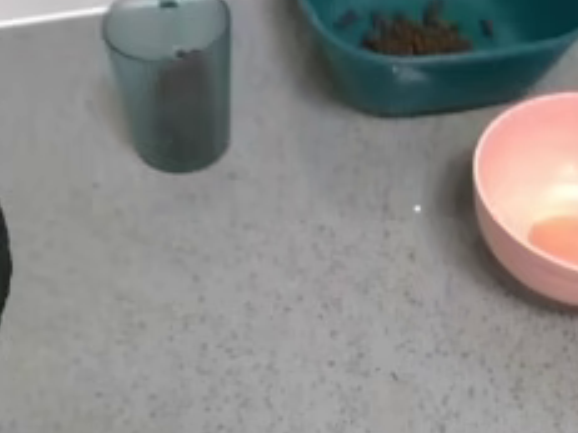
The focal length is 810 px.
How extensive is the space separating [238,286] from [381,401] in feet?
0.392

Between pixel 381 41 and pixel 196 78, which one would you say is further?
pixel 381 41

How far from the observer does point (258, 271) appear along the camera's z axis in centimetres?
53.3

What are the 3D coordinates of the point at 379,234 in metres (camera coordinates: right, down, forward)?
(0.060, 0.012, 0.554)

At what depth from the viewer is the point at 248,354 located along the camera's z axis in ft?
1.614

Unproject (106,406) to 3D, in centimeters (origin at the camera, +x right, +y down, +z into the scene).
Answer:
(-10.9, 11.3, 46.8)

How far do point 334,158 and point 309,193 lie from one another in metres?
0.039

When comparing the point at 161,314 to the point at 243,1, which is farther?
the point at 243,1

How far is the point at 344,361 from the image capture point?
0.488 metres

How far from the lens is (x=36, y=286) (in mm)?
525

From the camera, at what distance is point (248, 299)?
519mm

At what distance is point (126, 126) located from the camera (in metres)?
0.624

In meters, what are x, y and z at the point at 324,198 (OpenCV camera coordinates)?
(0.024, -0.012, 0.575)

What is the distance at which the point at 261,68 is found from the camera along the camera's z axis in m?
0.667

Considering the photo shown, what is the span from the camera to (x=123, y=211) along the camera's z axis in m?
0.567

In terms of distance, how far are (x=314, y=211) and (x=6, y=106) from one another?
0.882ft

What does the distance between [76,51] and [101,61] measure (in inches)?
1.06

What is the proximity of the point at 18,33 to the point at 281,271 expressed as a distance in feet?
1.140

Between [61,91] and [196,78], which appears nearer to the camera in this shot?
[196,78]

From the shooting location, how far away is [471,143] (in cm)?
60.9

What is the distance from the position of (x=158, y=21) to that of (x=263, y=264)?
0.188 m
